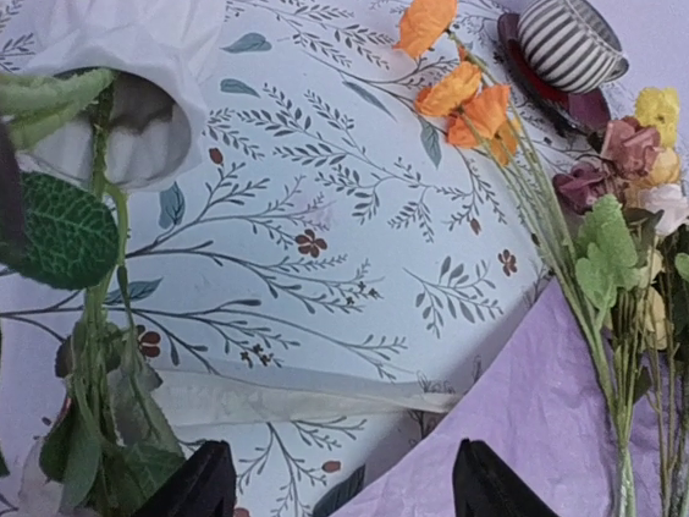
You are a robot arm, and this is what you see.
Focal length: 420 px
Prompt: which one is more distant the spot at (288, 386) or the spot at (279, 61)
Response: It's the spot at (279, 61).

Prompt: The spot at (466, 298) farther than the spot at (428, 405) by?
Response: Something like 4.2 centimetres.

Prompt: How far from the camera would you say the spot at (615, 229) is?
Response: 21.7 centimetres from the camera.

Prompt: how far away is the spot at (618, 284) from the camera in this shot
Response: 22.7 centimetres, roughly.

